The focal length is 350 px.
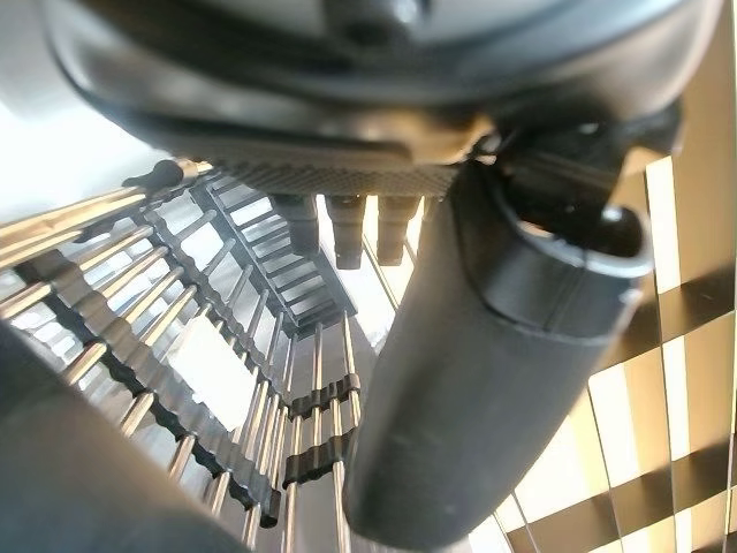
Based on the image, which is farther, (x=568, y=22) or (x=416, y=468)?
(x=416, y=468)

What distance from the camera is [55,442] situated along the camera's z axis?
67 millimetres

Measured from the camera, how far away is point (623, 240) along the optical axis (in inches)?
2.16

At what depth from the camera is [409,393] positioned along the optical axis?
0.202 feet

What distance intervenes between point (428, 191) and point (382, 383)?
0.145 feet

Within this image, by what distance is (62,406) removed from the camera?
0.06 metres

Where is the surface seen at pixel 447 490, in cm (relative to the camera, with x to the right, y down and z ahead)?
(1.2, 3.9, 6.8)

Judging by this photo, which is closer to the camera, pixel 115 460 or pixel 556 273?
pixel 556 273

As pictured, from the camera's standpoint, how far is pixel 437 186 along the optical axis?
3.04 inches

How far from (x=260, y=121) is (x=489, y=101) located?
35 mm

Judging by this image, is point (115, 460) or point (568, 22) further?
point (115, 460)

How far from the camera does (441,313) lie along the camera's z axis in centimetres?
5.4

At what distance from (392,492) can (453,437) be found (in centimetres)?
2.2

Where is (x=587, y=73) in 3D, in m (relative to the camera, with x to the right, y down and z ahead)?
(0.026, -0.028, 0.046)

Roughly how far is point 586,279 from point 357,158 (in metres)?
0.04

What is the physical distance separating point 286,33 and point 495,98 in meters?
0.03

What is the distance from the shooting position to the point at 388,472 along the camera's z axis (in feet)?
0.23

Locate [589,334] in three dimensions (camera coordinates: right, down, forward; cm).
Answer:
(2.9, 0.6, 5.1)

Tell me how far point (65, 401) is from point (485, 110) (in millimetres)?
87

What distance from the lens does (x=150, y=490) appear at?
8.1cm

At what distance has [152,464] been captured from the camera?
0.11 meters
